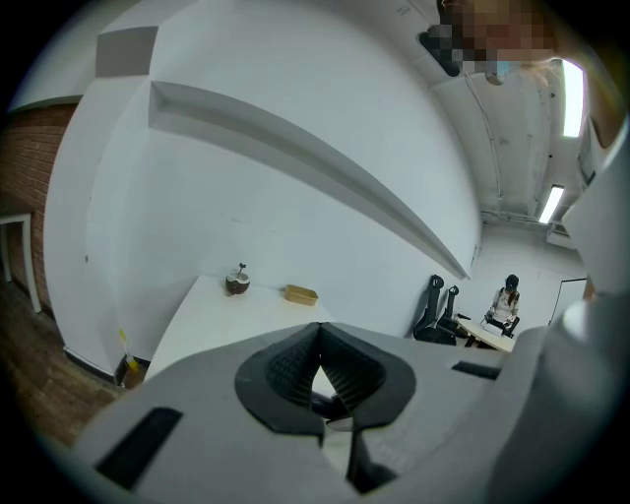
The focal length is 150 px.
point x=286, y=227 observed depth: 29.0 inches
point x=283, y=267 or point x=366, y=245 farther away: point x=366, y=245
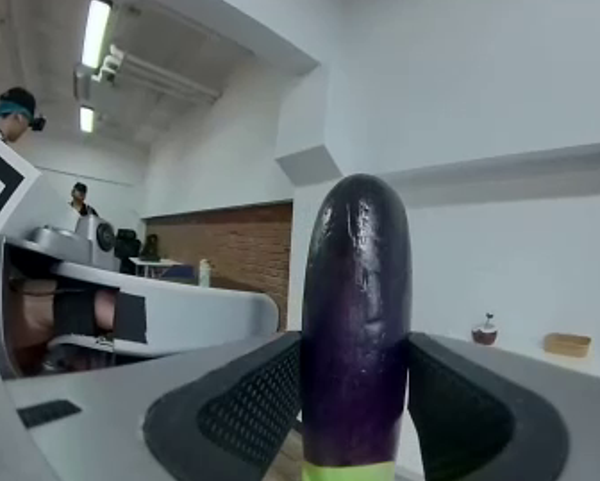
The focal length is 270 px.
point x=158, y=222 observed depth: 210.4 inches
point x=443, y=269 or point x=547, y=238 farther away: point x=443, y=269
